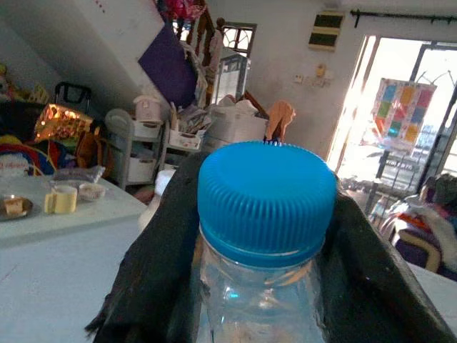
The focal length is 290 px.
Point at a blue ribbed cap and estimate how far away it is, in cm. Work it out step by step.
Position in the image: (267, 196)
Opposite edges: (198, 197), (332, 212)
Apparent size = √((332 - 198)² + (212 - 197)²) = 135 px
Physical size ≈ 3.0 cm
Distance = focal length · physical size / apparent size = 290 · 3.0 / 135 = 6.4 cm
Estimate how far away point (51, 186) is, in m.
1.15
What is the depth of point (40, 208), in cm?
97.7
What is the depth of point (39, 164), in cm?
135.6
